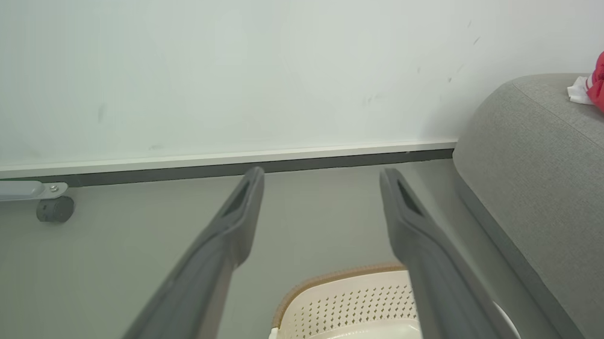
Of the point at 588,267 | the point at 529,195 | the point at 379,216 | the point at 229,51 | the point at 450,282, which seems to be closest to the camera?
the point at 450,282

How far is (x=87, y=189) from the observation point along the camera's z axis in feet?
2.232

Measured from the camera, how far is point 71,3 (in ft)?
1.531

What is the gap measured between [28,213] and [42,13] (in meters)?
0.414

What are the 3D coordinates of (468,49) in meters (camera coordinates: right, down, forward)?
(0.374, -0.269, 0.615)

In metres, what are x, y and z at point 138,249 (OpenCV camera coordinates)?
(-0.319, 0.157, 0.586)

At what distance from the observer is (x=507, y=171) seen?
502 mm

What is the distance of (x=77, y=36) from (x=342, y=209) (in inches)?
23.80

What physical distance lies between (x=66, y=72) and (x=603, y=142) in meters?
0.888

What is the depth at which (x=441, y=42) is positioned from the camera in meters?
0.597

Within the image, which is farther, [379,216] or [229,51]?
[379,216]

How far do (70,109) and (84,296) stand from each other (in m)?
0.351

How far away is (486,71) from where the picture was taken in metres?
0.657

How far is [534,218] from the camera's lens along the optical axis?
0.455 meters

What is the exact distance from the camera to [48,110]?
1.865ft

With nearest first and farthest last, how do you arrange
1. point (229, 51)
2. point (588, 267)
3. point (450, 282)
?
point (450, 282), point (588, 267), point (229, 51)

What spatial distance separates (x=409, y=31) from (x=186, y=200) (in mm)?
604

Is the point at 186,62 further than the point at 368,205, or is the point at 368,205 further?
the point at 368,205

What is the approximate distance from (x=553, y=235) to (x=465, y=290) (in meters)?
0.513

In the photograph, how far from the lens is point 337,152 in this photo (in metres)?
0.733

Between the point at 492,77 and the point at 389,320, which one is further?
the point at 492,77

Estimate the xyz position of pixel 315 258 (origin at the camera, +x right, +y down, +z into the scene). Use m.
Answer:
(0.030, 0.179, 0.589)

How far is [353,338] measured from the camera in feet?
1.585
